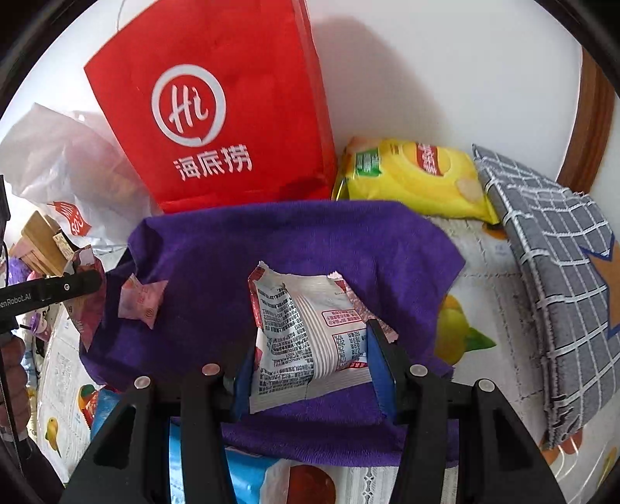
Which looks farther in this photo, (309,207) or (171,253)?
(171,253)

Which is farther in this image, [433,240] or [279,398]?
[433,240]

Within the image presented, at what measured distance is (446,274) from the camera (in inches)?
6.85

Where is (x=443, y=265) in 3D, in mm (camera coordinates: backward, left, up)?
(-176, -105, -1)

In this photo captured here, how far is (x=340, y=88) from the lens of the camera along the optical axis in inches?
9.40

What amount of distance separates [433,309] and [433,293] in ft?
0.050

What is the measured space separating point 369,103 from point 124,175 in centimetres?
34.5

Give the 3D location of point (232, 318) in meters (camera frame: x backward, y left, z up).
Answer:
(-0.198, 0.072, -0.048)

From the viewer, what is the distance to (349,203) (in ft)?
0.704

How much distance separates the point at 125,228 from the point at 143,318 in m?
0.161

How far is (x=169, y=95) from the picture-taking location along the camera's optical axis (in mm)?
141

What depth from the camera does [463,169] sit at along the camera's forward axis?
0.223m

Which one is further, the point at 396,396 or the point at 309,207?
the point at 309,207

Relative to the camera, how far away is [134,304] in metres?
0.198

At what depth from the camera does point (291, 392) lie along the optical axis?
0.301 feet

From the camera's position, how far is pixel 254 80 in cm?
13.5

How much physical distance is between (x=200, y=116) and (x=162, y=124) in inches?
1.89
